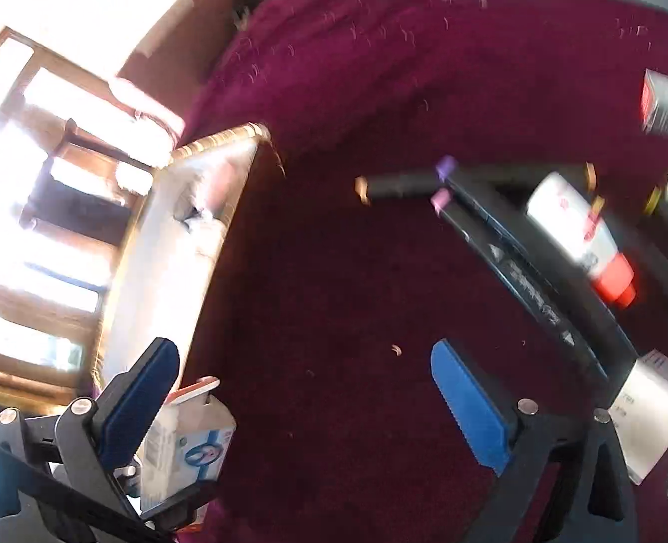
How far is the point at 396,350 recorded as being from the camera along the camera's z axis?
0.525 feet

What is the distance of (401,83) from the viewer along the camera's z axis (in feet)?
0.682

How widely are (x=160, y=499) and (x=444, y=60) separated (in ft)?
1.122

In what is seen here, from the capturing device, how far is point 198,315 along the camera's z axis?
0.202 m

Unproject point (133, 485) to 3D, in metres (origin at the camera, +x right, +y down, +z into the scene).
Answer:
(-0.109, 0.126, 0.116)

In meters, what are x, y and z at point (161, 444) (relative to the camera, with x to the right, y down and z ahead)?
(-0.069, 0.074, 0.099)

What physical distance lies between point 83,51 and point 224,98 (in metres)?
2.977

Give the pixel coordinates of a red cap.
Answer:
(613, 278)

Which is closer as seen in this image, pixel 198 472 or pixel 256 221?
pixel 198 472

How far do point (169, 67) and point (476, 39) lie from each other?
136.1 cm

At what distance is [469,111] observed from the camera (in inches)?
6.69

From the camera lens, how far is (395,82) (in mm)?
211

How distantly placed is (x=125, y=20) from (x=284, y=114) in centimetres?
250.9

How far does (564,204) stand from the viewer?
0.103 meters

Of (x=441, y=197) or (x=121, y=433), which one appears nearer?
(x=121, y=433)

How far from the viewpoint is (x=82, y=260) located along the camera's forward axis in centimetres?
66.4

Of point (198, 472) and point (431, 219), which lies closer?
point (198, 472)

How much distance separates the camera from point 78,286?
0.611 m
